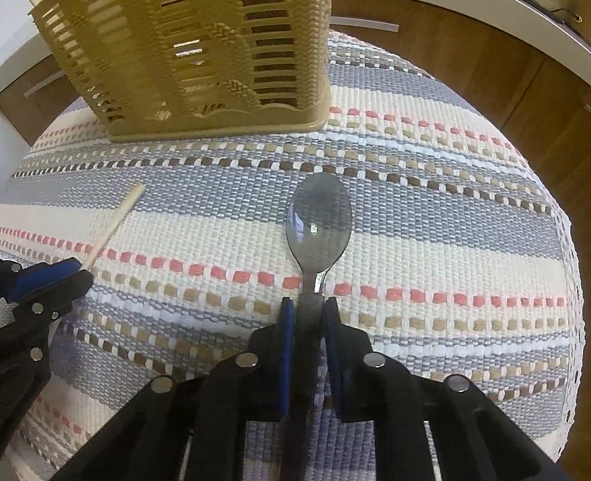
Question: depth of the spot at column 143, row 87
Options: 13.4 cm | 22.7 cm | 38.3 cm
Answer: 13.4 cm

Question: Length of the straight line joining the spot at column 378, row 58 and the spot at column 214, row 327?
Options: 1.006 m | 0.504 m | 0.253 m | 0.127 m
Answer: 0.253 m

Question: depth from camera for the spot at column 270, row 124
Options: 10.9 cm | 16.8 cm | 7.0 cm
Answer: 16.8 cm

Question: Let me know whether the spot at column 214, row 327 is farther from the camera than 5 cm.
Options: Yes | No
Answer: Yes

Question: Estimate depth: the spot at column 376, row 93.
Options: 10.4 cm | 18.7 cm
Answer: 18.7 cm

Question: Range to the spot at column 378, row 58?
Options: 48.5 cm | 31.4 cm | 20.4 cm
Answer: 20.4 cm

